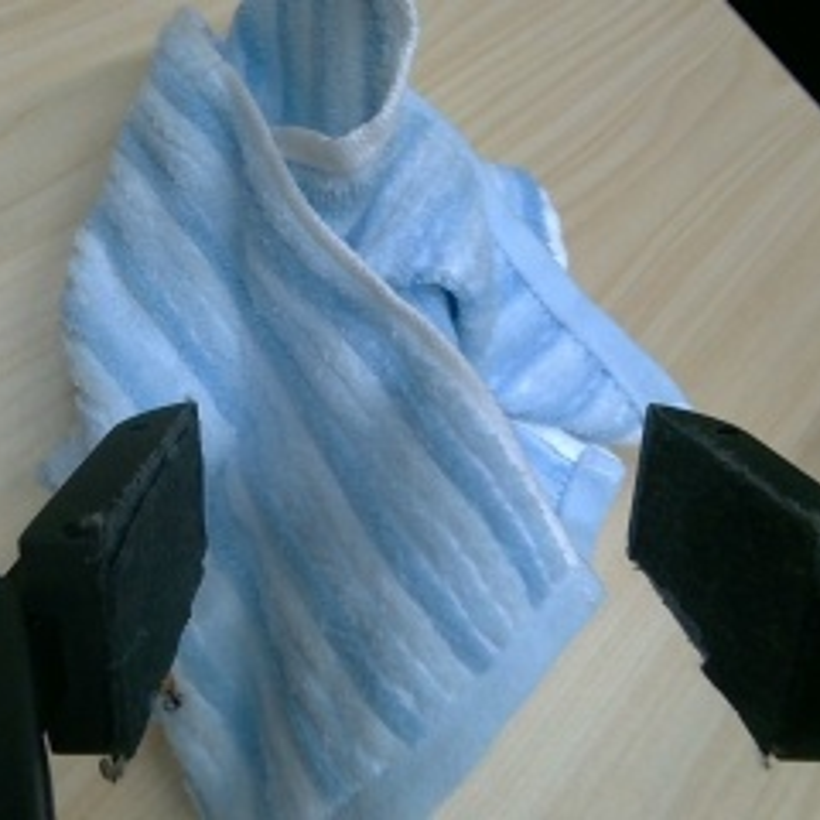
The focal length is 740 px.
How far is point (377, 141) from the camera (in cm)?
15.2
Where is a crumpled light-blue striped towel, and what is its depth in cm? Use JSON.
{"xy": [367, 425], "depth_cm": 14.8}
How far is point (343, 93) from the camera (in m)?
0.158
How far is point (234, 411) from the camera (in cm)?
16.6
